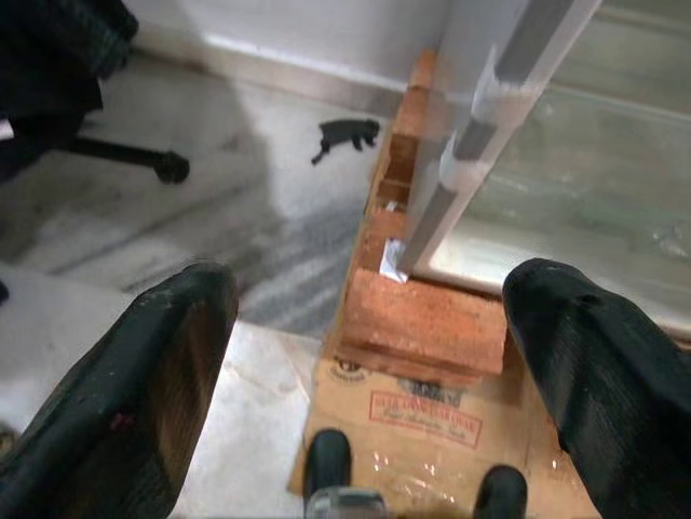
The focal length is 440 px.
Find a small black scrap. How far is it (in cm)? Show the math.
Position in the image: (343, 130)
Endpoints: (320, 143), (379, 125)
Size in the image = sqrt((379 - 320)**2 + (143 - 125)**2) = 62 px
Actual size ~ 12.4 cm
Distance = focal length * actual size / size in the image = 440 * 12.4 / 62 = 88.0 cm
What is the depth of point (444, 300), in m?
0.54
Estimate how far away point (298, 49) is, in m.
0.81
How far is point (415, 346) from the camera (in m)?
0.52
